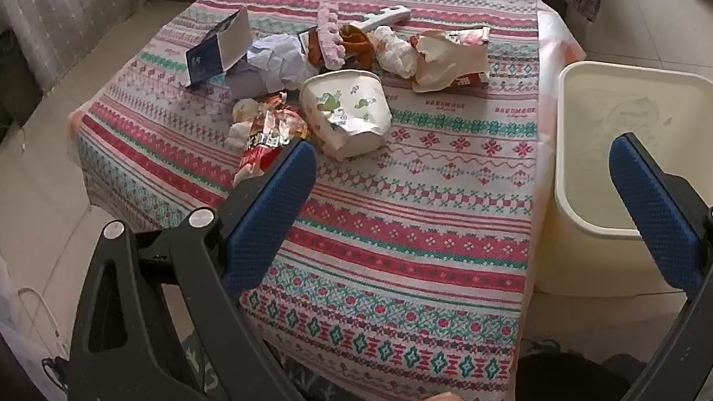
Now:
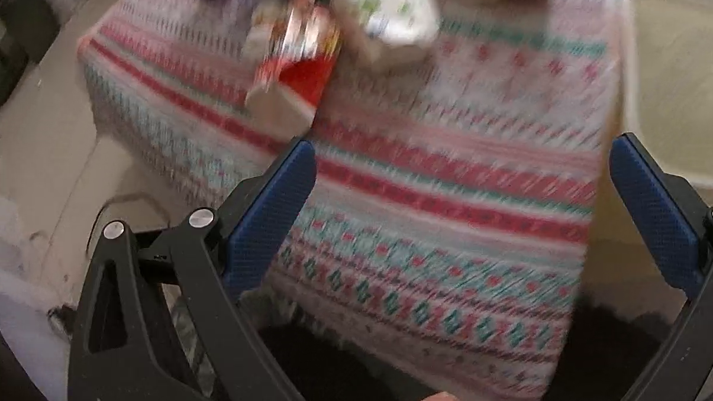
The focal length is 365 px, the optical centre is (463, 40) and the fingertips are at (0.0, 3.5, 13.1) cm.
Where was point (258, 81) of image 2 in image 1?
[243, 166]
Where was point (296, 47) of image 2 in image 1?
[272, 138]
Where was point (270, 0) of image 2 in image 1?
[248, 99]
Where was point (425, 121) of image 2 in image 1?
[381, 197]
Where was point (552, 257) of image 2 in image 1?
[493, 303]
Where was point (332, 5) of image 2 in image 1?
[301, 101]
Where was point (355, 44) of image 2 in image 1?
[321, 134]
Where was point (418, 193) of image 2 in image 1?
[377, 255]
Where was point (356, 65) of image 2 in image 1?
[323, 152]
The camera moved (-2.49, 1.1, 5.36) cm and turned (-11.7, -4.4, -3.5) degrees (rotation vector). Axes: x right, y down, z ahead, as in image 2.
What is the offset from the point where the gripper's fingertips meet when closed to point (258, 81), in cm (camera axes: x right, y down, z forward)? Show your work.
In image 1: (243, 166)
Lens distortion: too large to triangulate
Depth ~ 22.4 cm
Right of the camera ~ -14.2 cm
Down from the camera ~ 2.9 cm
Offset = (right, down, depth) - fingertips = (-14.2, 2.9, 22.4) - (0.0, 3.5, 13.1) = (-14.2, -0.6, 9.3) cm
Between the fingers? no
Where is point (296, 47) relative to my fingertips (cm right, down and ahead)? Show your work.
In image 1: (272, 138)
Lens distortion: too large to triangulate
Depth ~ 23.7 cm
Right of the camera ~ -11.7 cm
Down from the camera ~ 0.4 cm
Offset = (right, down, depth) - fingertips = (-11.7, 0.4, 23.7) - (0.0, 3.5, 13.1) = (-11.7, -3.1, 10.6) cm
Between the fingers? no
